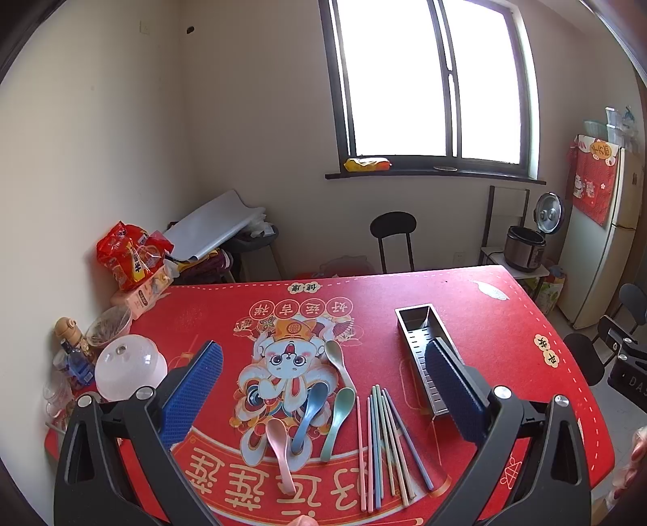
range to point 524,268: 111.4cm.
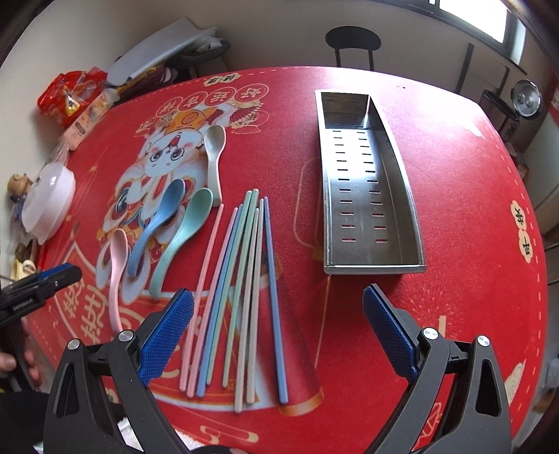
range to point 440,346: 5.5cm.
